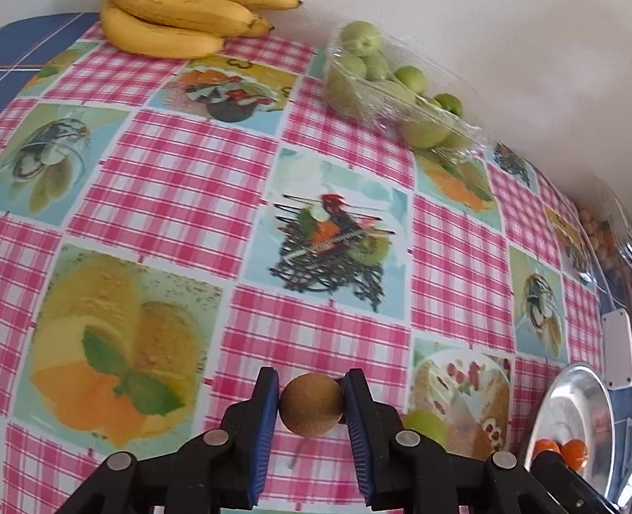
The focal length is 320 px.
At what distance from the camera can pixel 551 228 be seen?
1.182 feet

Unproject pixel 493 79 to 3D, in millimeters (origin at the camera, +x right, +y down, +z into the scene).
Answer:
(231, -239, 330)

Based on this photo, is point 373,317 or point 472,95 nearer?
point 373,317

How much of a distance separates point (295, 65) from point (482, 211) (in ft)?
0.82

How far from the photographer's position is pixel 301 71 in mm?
308

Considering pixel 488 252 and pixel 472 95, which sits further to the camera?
pixel 472 95

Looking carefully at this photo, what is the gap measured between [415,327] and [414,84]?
0.26m

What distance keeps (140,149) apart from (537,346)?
38.9cm

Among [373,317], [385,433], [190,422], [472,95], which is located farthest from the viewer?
[472,95]

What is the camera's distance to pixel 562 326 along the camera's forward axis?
0.29 m

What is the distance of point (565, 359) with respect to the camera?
26.9 cm

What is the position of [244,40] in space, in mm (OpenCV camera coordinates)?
(-80, -255, 309)

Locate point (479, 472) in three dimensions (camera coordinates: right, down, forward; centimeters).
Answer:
(4.1, 5.1, 5.8)

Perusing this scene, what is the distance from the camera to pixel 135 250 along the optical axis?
0.569 ft

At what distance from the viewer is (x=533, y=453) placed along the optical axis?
18.4cm

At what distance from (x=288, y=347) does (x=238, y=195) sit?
0.349ft

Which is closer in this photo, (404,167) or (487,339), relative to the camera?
(487,339)

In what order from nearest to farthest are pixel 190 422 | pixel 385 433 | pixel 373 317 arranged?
1. pixel 385 433
2. pixel 190 422
3. pixel 373 317

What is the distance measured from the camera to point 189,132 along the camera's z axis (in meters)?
0.22

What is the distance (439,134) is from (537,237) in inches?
7.35

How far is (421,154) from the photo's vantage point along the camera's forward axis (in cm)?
30.2

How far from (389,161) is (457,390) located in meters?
0.20

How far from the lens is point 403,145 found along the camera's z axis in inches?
11.68
